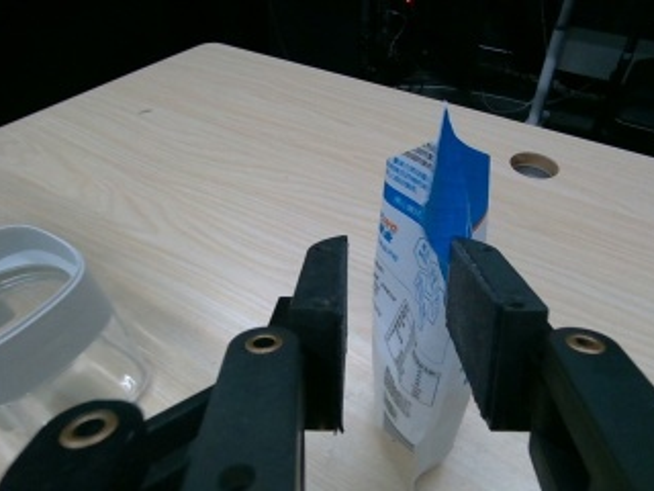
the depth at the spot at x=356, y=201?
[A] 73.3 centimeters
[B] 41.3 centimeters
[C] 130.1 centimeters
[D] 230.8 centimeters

B

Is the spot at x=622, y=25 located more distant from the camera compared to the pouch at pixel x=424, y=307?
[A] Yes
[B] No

A

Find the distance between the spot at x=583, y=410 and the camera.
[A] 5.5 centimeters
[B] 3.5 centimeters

A

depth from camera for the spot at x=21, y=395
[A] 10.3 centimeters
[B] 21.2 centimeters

B

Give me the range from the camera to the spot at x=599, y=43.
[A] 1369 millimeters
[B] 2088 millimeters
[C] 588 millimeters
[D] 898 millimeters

A

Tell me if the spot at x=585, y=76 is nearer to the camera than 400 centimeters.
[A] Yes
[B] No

A

